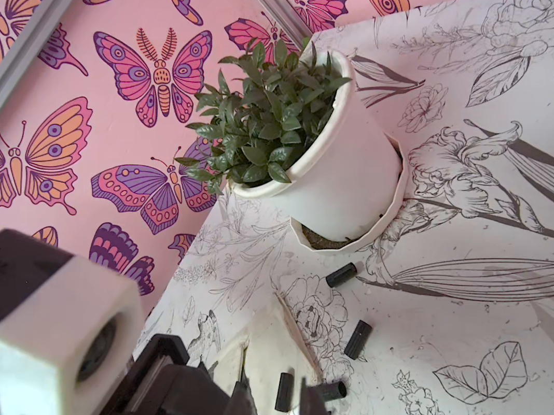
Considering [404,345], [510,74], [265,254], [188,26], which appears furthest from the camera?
[188,26]

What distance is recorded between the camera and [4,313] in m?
0.077

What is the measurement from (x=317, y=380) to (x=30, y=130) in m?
0.584

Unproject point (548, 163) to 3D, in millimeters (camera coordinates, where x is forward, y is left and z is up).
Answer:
(301, -230, 35)

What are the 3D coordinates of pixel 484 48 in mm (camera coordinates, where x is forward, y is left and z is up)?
(406, -237, 171)

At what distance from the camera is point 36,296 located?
0.083m

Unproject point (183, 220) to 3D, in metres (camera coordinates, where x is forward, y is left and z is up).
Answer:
(0.757, 0.202, -0.028)

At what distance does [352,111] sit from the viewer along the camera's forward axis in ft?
1.056

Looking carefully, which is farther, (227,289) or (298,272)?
(227,289)

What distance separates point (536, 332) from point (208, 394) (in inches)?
9.44

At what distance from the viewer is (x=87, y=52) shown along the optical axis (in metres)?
0.599

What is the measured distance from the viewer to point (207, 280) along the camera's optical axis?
59.2 cm

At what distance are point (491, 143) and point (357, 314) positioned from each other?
206 mm

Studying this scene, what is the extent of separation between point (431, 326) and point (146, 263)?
1.957 feet

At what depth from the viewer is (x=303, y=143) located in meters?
0.332

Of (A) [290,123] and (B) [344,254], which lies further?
(B) [344,254]

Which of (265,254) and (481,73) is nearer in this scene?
(481,73)

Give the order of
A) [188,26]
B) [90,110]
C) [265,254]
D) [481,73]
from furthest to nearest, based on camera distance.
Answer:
[188,26] → [90,110] → [265,254] → [481,73]

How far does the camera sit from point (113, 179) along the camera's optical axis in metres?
0.666

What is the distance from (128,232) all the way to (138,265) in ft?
0.228

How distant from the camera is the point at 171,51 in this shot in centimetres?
66.8

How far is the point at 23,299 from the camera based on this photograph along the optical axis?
81 millimetres

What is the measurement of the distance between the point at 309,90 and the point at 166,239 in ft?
1.706
